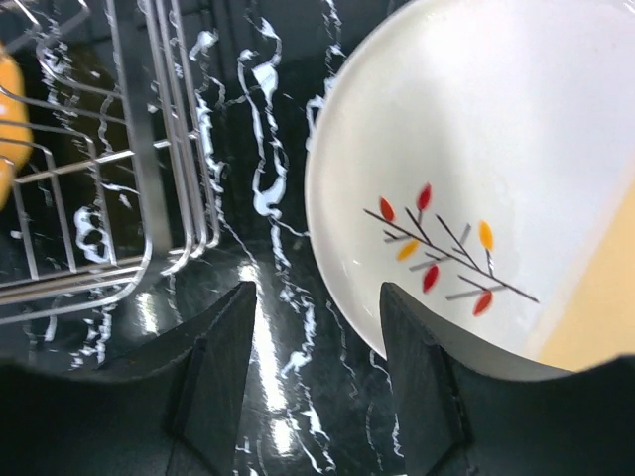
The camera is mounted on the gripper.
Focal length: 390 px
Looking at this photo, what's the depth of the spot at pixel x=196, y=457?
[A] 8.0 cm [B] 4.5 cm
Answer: [A] 8.0 cm
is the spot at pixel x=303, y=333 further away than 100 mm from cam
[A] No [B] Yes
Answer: [B] Yes
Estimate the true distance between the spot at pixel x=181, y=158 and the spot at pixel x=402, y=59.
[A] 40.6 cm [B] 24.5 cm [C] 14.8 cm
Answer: [C] 14.8 cm
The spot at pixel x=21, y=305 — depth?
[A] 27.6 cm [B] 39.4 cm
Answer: [A] 27.6 cm
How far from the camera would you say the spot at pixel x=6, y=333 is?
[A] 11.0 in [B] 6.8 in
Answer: [A] 11.0 in
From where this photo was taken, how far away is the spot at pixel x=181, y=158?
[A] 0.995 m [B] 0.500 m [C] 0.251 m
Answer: [C] 0.251 m
